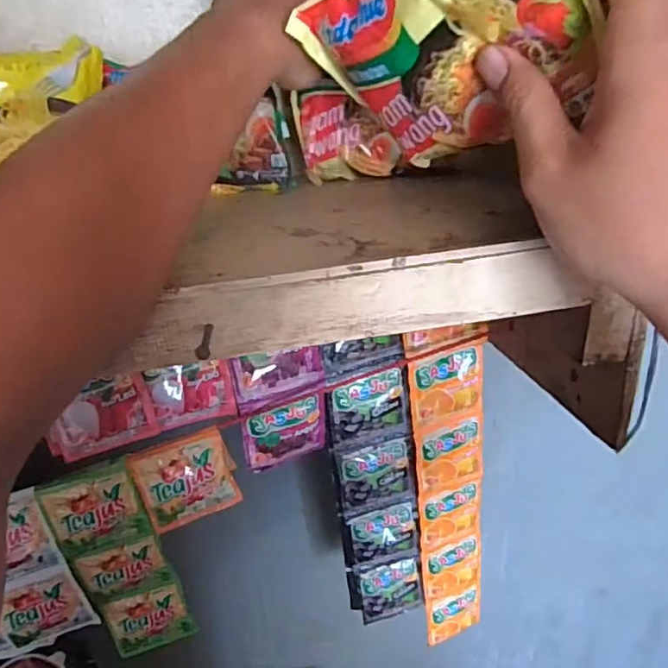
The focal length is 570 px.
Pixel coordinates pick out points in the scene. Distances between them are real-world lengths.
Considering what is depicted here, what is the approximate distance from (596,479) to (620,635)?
33.9 cm

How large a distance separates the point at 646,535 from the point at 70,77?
2.897ft

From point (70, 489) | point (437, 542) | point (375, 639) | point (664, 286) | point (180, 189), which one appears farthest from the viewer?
point (375, 639)

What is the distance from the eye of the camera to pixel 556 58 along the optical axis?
246 mm

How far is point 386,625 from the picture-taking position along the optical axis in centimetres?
80.2

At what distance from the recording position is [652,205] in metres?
0.206

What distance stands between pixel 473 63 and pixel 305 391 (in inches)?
10.39

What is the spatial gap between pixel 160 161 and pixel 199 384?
0.761 ft

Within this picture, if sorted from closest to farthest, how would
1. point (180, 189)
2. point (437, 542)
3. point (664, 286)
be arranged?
point (664, 286)
point (180, 189)
point (437, 542)

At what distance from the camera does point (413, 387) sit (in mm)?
510

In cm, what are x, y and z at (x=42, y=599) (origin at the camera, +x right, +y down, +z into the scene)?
(-23.5, 21.4, 42.5)

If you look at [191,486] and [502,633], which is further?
[502,633]

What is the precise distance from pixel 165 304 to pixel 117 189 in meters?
0.060

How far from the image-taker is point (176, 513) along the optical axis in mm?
436

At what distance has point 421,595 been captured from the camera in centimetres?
60.5

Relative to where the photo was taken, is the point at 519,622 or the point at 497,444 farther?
the point at 519,622

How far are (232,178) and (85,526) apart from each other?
29.2cm

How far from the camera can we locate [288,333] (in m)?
0.281

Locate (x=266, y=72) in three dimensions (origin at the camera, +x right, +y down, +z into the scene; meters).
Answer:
(-0.036, -0.133, 0.306)

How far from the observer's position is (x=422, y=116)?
0.992ft

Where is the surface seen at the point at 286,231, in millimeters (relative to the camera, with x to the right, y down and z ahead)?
(-29, -58, 337)

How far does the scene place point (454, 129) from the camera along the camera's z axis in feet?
0.981

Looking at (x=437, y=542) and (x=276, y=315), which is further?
(x=437, y=542)
